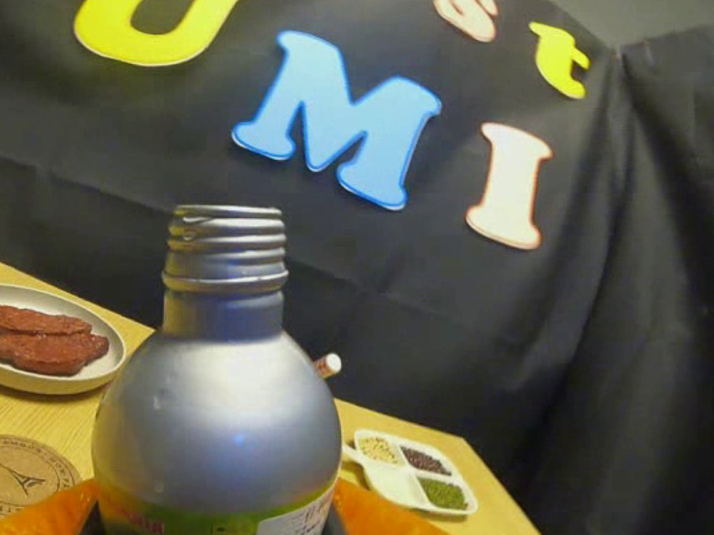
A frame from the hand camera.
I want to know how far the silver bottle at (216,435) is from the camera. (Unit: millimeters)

About 75 mm

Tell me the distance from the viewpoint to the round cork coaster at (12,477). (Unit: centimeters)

About 14.1 cm

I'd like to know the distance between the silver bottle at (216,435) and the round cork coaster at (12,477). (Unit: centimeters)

About 17.4 cm

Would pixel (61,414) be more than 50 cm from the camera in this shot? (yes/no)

No

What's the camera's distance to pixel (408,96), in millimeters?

About 720 mm

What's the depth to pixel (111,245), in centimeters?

About 56.0 cm

